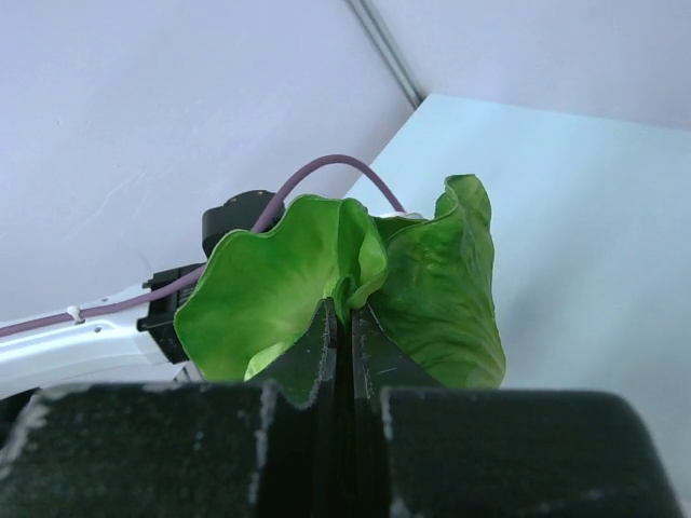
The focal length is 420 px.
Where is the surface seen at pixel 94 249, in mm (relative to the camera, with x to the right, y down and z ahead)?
(-426, -13, 705)

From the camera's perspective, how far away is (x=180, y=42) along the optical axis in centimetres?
65.3

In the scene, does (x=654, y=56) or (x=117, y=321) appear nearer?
(x=117, y=321)

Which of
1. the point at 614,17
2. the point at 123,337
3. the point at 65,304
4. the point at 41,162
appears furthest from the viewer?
the point at 65,304

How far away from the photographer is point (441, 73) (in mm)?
779

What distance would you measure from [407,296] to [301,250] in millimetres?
44

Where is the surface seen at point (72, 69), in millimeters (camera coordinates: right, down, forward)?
(-391, -267, 595)

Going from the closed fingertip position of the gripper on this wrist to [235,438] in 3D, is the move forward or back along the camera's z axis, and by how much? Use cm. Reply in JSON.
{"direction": "back", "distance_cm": 11.7}

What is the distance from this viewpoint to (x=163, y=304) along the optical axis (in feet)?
1.221

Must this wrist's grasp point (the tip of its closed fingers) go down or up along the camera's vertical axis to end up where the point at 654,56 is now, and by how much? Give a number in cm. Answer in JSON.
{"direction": "up", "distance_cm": 24.0}

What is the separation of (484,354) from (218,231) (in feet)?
0.777

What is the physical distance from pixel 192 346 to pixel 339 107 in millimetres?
749

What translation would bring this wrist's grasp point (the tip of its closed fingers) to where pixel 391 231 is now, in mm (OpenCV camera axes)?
(17, -26, 6)

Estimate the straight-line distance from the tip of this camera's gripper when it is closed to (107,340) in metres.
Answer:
0.293

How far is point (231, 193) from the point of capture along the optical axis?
0.793 metres

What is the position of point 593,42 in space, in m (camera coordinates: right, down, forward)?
(0.293, -0.256, 0.497)

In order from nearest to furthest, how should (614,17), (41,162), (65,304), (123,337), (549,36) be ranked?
(123,337) < (614,17) < (549,36) < (41,162) < (65,304)

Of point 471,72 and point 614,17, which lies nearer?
point 614,17

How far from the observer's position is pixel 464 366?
0.472ft

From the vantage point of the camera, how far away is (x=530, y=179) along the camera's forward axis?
2.082ft

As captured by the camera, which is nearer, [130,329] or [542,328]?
[130,329]

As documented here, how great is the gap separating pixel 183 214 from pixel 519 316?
583 mm

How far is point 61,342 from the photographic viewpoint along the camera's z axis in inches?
13.95

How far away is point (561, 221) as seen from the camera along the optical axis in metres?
0.570

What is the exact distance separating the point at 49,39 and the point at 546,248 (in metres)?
0.730

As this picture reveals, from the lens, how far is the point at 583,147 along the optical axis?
60.8cm

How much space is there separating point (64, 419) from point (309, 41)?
0.829 meters
